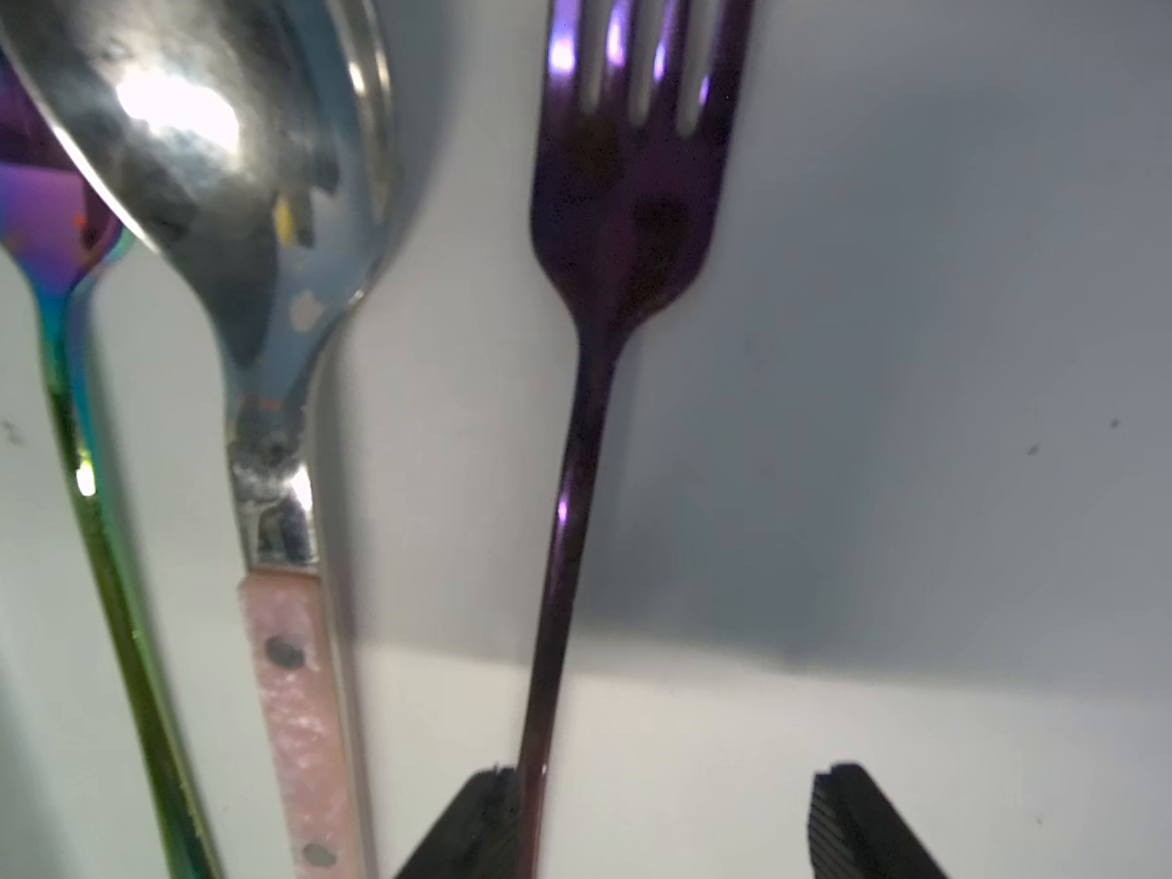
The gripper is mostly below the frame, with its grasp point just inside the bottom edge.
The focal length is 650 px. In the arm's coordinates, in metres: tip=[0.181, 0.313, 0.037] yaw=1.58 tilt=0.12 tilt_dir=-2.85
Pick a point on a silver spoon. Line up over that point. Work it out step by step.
Silver spoon: pixel (181, 153)
Going straight down, the gripper lands at: (656, 713)
Offset right in the image ≈ -0.056 m
Offset up in the image ≈ 0.086 m
Image right, in the arm's axes = (cos(yaw), sin(yaw)) = (cos(1.58), sin(1.58)) = (-0.009, 1.000)
Image up, in the arm's axes = (-sin(yaw), cos(yaw)) = (-1.000, -0.009)
Move = offset right × image right + offset up × image up = -0.056 × (-0.009, 1.000) + 0.086 × (-1.000, -0.009) = (-0.085, -0.057) m
Goal = tip + move = (0.181, 0.313) + (-0.085, -0.057) = (0.096, 0.256) m
Distance to move = √((-0.085)² + (-0.057)²) = 0.102 m
Lined up before the move (within 0.02 m)? 0.102 ≥ 0.02, so no
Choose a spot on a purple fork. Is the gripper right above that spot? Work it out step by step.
Purple fork: pixel (608, 232)
Going straight down, the gripper lands at: (656, 713)
Offset right in the image ≈ -0.007 m
Offset up in the image ≈ 0.077 m
Image right, in the arm's axes = (cos(yaw), sin(yaw)) = (cos(1.58), sin(1.58)) = (-0.009, 1.000)
Image up, in the arm's axes = (-sin(yaw), cos(yaw)) = (-1.000, -0.009)
Move = offset right × image right + offset up × image up = -0.007 × (-0.009, 1.000) + 0.077 × (-1.000, -0.009) = (-0.077, -0.008) m
Goal = tip + move = (0.181, 0.313) + (-0.077, -0.008) = (0.104, 0.305) m
Distance to move = √((-0.077)² + (-0.008)²) = 0.077 m
Lined up (within 0.02 m)? 0.077 ≥ 0.02, so no
